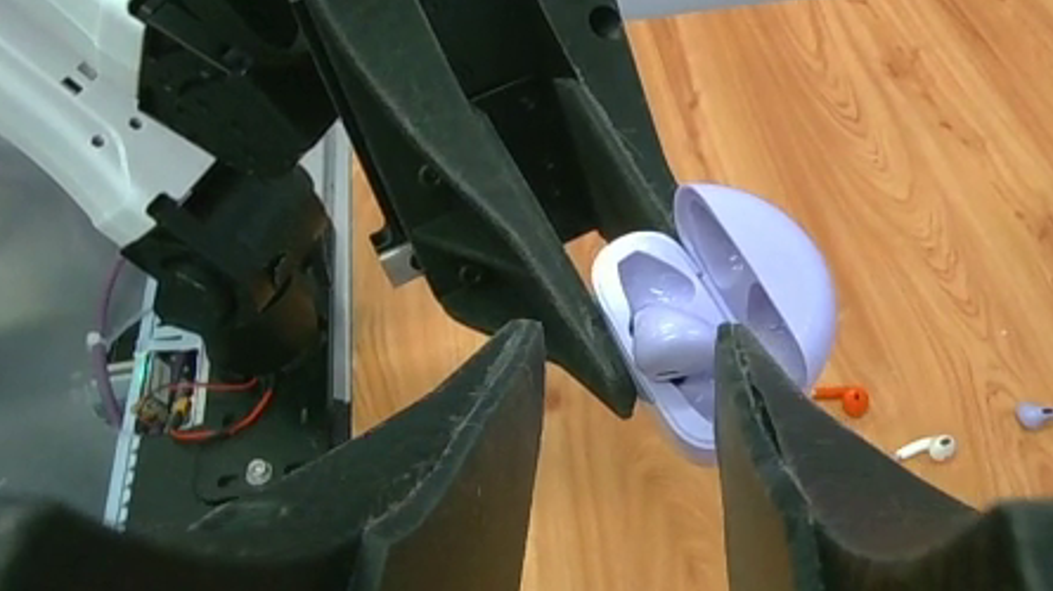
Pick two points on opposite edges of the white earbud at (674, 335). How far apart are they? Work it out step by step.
Physical span ≈ 1.4 cm
Opposite edges: (674, 308), (674, 379)
Span in pixels = 379 - 308 = 71 px
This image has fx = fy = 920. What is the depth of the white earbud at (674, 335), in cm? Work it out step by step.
Depth = focal length · physical span / span in pixels = 920 · 1.4 / 71 = 18.1 cm
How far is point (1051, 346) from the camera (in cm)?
56.4
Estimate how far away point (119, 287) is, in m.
0.59
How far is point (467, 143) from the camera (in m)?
0.20
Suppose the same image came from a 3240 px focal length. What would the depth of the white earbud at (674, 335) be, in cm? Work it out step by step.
Depth = focal length · physical span / span in pixels = 3240 · 1.4 / 71 = 63.9 cm
